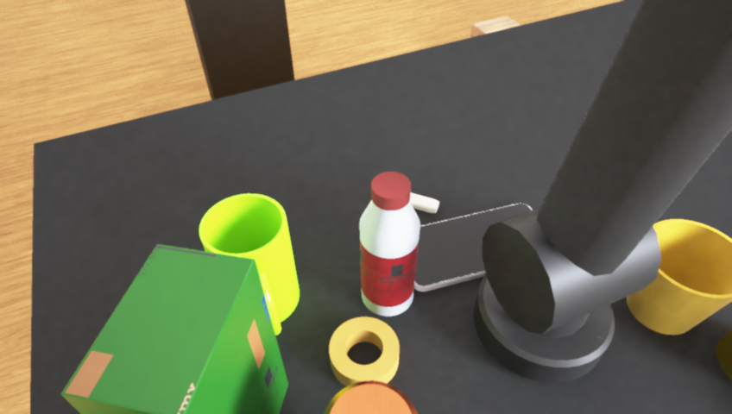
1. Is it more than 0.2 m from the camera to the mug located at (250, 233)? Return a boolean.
True
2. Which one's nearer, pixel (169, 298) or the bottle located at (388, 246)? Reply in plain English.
That would be pixel (169, 298).
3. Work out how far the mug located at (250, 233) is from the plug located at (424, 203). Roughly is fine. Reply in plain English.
Roughly 0.19 m in a straight line.
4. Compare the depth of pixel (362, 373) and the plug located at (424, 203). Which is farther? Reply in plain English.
The plug located at (424, 203), it's more distant.
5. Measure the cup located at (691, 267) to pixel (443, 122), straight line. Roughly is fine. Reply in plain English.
It comes to 0.33 m.
